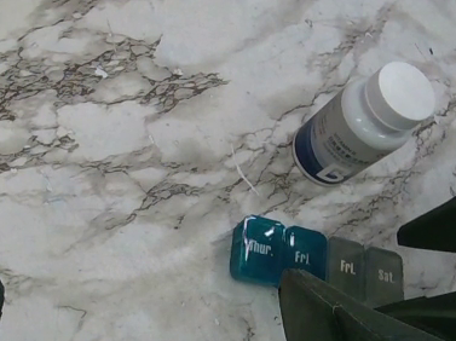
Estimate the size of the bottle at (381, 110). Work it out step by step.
Real span ≈ 9.4 cm
Opposite edges: (296, 164), (428, 81)
Span in pixels = sqrt((428 - 296)^2 + (164 - 81)^2) = 156 px
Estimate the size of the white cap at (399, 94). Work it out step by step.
Real span ≈ 3.7 cm
Opposite edges: (382, 68), (419, 123)
Span in pixels = sqrt((419 - 382)^2 + (123 - 68)^2) = 66 px
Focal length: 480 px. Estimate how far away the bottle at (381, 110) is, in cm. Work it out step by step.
Distance = focal length * real span / span in pixels = 480 * 9.4 / 156 = 28.9 cm
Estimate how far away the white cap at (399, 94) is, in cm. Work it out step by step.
Distance = focal length * real span / span in pixels = 480 * 3.7 / 66 = 26.9 cm
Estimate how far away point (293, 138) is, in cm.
34.1
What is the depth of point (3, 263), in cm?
26.3
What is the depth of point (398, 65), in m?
0.270
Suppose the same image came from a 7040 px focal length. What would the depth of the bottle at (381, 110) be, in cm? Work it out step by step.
Distance = focal length * real span / span in pixels = 7040 * 9.4 / 156 = 424.2 cm
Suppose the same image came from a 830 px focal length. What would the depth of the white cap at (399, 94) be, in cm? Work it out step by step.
Distance = focal length * real span / span in pixels = 830 * 3.7 / 66 = 46.5 cm
